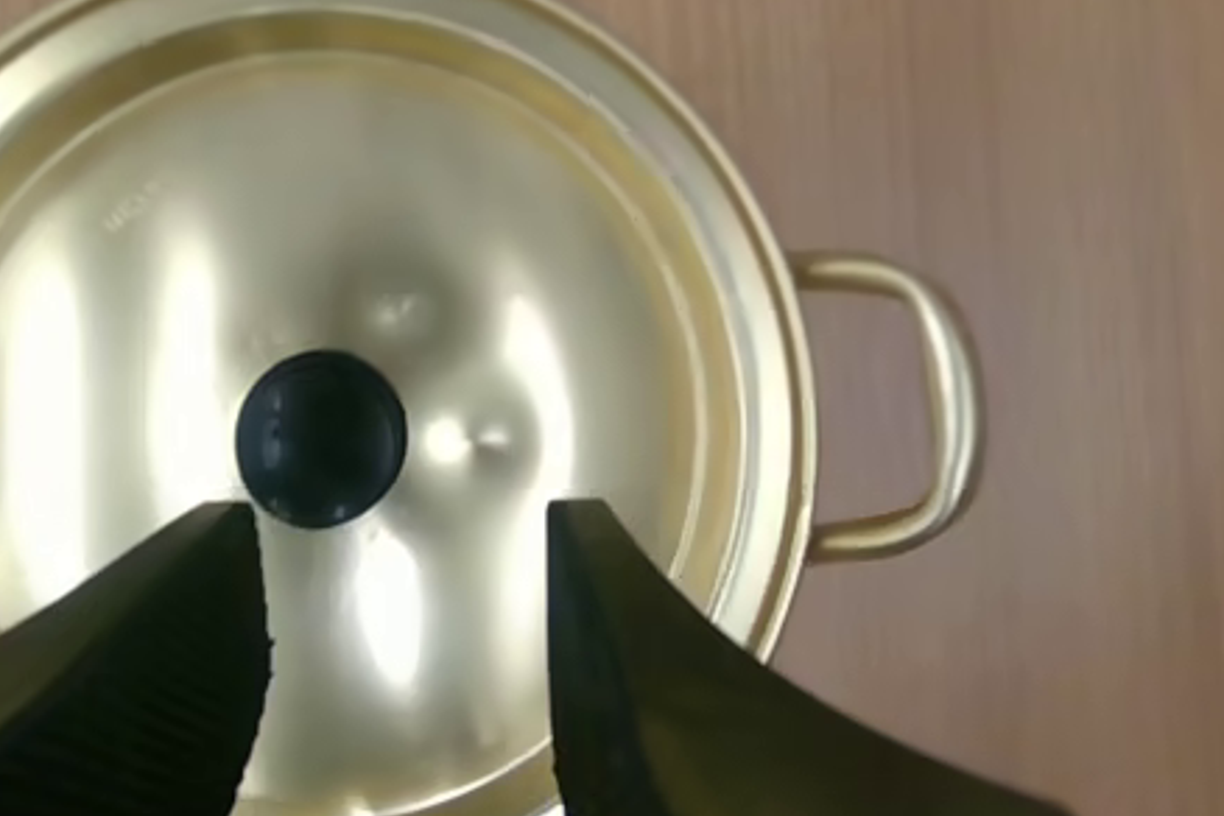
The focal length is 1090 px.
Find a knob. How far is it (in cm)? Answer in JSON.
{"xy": [325, 437], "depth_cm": 16.7}
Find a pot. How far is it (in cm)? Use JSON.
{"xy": [957, 412], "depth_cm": 18.0}
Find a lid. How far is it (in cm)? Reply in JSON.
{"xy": [529, 213], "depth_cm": 19.6}
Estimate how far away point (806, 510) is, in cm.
19.3
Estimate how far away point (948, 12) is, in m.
0.290
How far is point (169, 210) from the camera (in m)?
0.187
